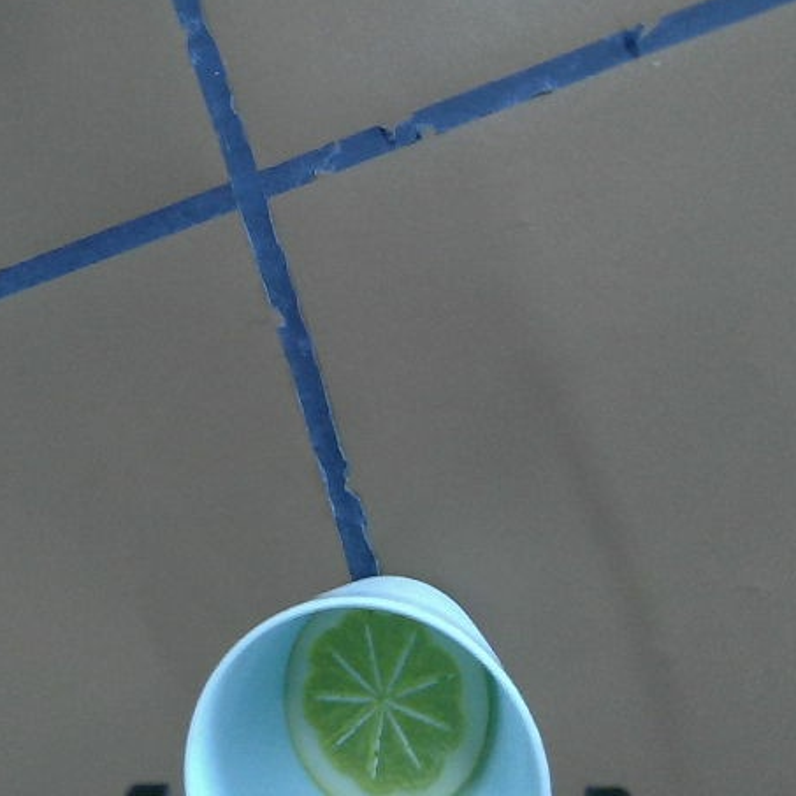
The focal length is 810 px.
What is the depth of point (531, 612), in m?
0.245
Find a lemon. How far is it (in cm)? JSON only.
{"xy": [387, 700], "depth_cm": 24.2}
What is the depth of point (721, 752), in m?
0.232
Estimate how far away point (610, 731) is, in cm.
23.8
